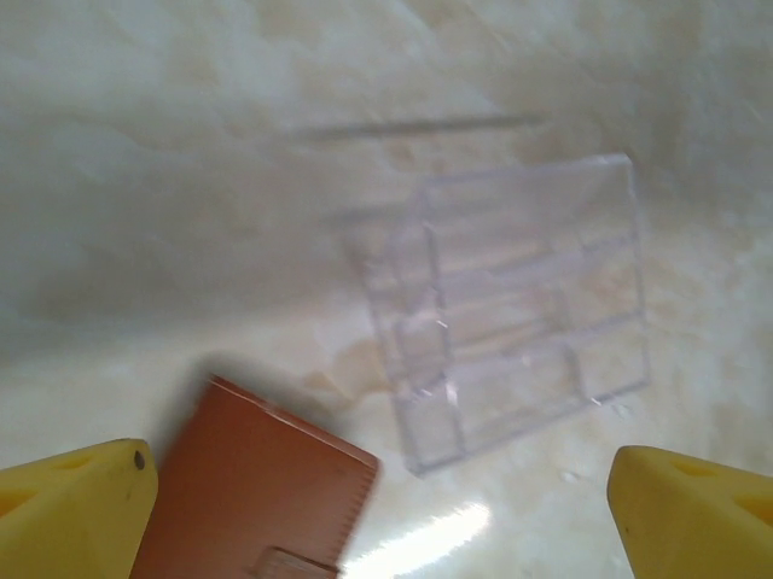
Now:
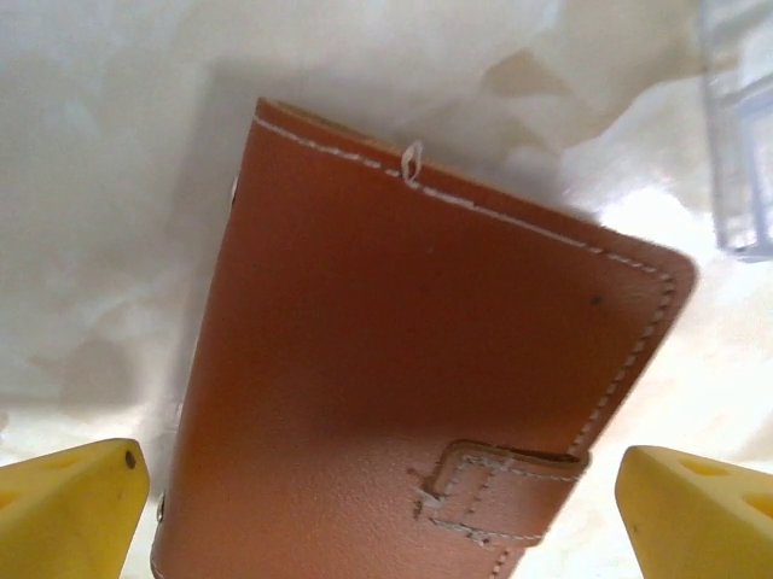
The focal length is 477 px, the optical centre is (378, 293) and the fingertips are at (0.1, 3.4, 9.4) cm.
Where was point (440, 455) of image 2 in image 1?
[259, 556]
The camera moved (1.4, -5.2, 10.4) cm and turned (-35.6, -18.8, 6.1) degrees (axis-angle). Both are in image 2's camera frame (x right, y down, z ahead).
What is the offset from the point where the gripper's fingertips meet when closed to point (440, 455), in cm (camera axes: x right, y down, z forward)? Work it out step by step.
Same point in image 1: (259, 556)
Lens distortion: small
With the camera's turn undone = (259, 556) rotated by (35.6, 18.8, -6.1) degrees = (437, 235)
Disparity in y = 235 - 455 = -220 px
Pixels from centre = 235 - 293 = -58 px
Depth = (focal length * move down - pixels from centre * move ahead) / disparity = (477 * (-5.2) - (-58) * 10.4) / (-220) = (-2480.4 - (-603.2)) / (-220) = -1877.2 / (-220) = 8.5 cm
Right of the camera = (x - centre x) * depth / focal length = (440 - 378) * 8.5 / 477 = 1.1 cm
Down from the camera = (y - centre y) * depth / focal length = (455 - 293) * 8.5 / 477 = 2.9 cm
Offset = (right, down, depth) - fingertips = (1.1, 2.9, 8.5) - (0.1, 3.4, 9.4) = (1.0, -0.5, -0.9) cm
Between the fingers? yes
